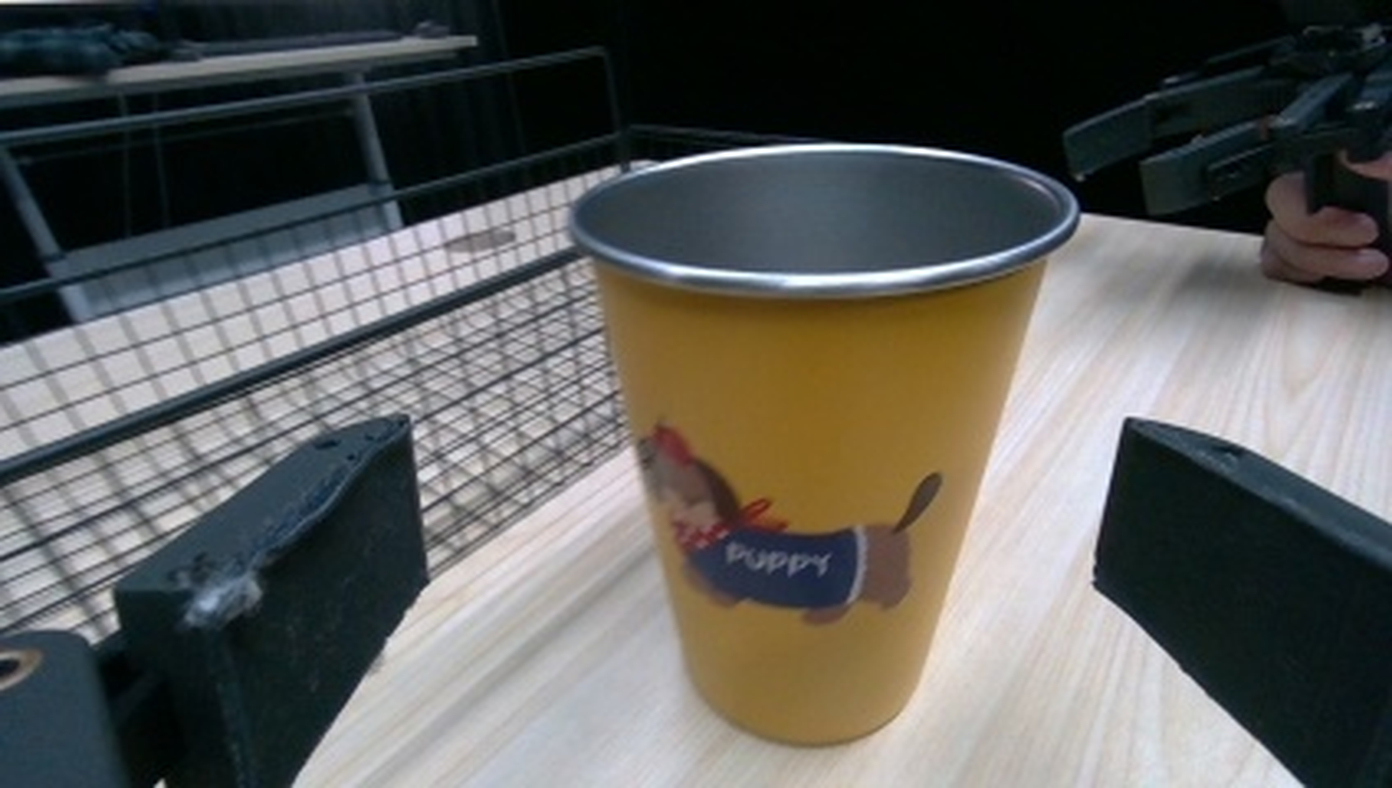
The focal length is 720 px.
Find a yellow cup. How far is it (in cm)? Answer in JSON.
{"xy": [819, 444], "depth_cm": 10.7}
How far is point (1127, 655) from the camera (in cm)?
17.1
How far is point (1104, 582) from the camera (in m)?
0.091
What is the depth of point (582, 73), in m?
1.530
